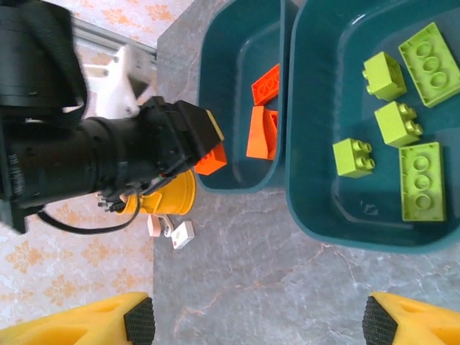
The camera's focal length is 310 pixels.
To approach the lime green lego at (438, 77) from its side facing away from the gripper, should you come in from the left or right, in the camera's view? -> right
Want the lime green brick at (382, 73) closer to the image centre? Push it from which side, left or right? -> right
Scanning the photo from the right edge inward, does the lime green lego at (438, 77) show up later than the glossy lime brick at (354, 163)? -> no
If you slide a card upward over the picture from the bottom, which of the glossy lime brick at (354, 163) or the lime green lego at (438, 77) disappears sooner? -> the glossy lime brick
